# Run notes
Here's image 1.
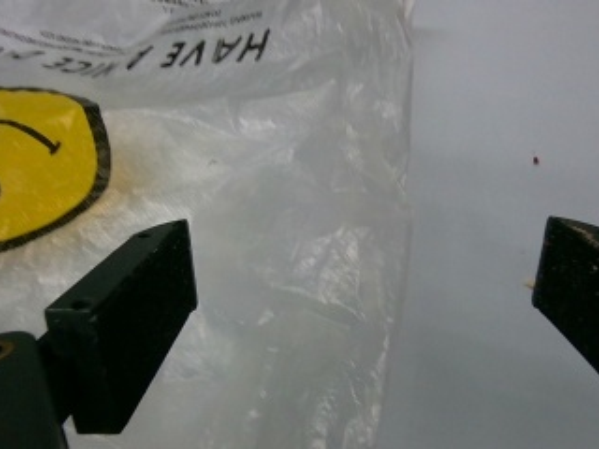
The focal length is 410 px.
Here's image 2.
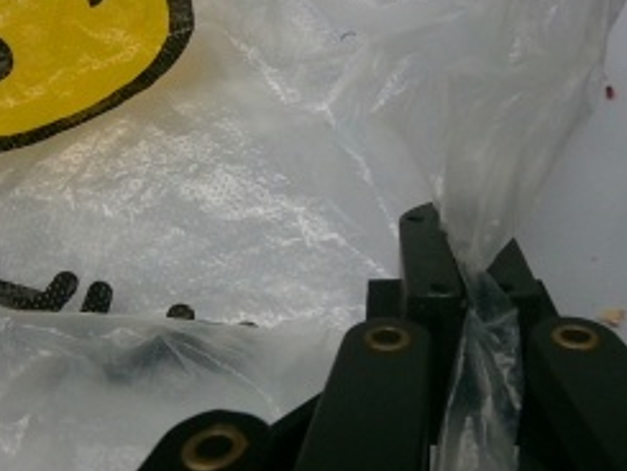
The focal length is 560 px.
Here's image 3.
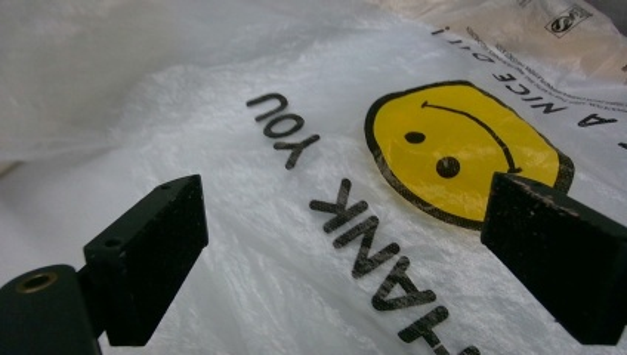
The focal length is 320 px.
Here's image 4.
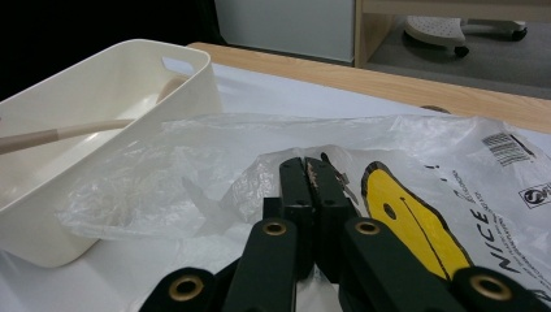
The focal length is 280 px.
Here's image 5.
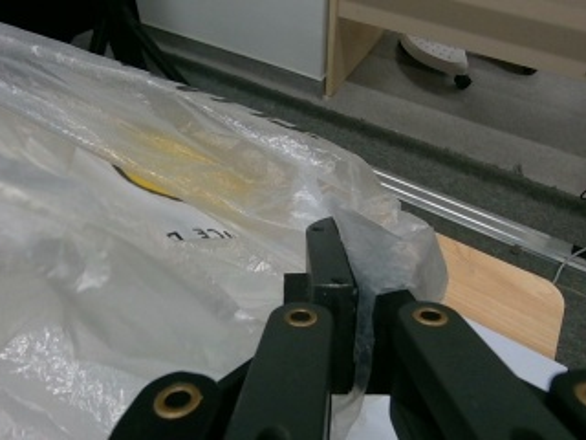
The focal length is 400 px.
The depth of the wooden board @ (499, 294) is forty-one centimetres.
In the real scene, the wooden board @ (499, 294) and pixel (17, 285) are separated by forty-one centimetres, point to point.
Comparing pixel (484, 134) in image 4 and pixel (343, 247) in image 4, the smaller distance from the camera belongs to pixel (343, 247) in image 4.
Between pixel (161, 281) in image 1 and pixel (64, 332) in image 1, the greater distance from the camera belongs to pixel (161, 281) in image 1.
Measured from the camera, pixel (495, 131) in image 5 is one hundred forty-four centimetres away.
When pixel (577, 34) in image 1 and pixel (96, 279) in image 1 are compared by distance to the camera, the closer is pixel (96, 279) in image 1.
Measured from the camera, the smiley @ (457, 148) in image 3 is twenty centimetres away.
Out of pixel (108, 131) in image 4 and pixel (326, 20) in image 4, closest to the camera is pixel (108, 131) in image 4.
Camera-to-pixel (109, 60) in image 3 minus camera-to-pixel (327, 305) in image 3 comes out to six centimetres.
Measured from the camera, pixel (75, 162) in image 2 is eighteen centimetres away.
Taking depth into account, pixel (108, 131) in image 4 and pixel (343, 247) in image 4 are forty-four centimetres apart.
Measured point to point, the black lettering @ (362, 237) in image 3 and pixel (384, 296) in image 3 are three centimetres apart.
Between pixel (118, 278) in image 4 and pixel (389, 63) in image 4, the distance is one hundred sixty-four centimetres.
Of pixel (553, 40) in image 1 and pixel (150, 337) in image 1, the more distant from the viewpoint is pixel (553, 40) in image 1.
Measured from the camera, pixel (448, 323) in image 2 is eight centimetres away.
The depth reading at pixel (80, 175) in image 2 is seventeen centimetres.
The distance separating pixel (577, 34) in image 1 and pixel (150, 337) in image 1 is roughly twenty-nine centimetres.
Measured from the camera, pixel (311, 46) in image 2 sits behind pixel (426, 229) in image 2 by seven centimetres.
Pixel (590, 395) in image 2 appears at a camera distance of six centimetres.
